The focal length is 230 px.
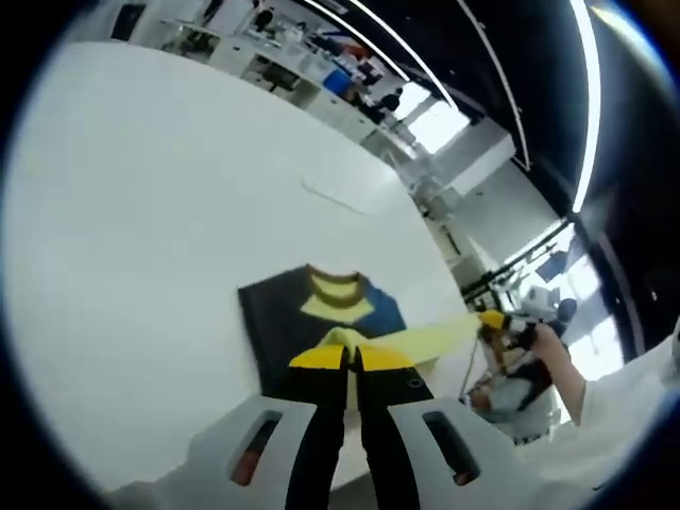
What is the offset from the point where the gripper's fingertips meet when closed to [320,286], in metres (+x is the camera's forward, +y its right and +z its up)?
(0.237, -0.045, -0.009)

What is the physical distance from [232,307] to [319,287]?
14.9 cm

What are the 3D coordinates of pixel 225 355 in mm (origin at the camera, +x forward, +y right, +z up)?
(202, -136, -117)

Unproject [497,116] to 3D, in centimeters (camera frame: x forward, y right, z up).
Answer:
(339.0, 315.5, 283.0)

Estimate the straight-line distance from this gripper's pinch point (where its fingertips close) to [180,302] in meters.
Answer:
0.200

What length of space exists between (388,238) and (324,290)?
1.165 feet

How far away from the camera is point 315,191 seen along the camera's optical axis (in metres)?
0.531

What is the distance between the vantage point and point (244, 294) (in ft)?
0.853

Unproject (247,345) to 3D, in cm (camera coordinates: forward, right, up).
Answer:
(22.7, -12.0, -11.2)

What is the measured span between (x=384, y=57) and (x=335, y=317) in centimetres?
888.6

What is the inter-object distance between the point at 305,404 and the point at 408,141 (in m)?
5.212

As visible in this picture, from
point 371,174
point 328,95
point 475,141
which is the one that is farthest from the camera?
point 475,141

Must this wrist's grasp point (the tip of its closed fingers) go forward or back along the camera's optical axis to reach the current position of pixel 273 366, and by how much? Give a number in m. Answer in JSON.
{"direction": "forward", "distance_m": 0.102}

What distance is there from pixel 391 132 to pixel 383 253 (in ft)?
11.011

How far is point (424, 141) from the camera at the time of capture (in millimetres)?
6181

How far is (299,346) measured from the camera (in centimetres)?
26.7

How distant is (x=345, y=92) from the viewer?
201.4 centimetres

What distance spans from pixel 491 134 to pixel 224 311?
495.2 centimetres

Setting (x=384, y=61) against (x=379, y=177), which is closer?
(x=379, y=177)

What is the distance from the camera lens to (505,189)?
4.198 m

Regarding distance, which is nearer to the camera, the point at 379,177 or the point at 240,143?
the point at 240,143

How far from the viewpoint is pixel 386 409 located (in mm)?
61

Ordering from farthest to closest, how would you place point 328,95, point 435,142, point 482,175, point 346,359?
1. point 435,142
2. point 482,175
3. point 328,95
4. point 346,359

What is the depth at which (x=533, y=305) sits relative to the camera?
348 mm

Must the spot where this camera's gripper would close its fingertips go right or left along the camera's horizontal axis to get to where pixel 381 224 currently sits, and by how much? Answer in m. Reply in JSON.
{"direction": "right", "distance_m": 0.104}

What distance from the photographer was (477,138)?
11.919 feet

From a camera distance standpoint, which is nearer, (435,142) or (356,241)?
(356,241)
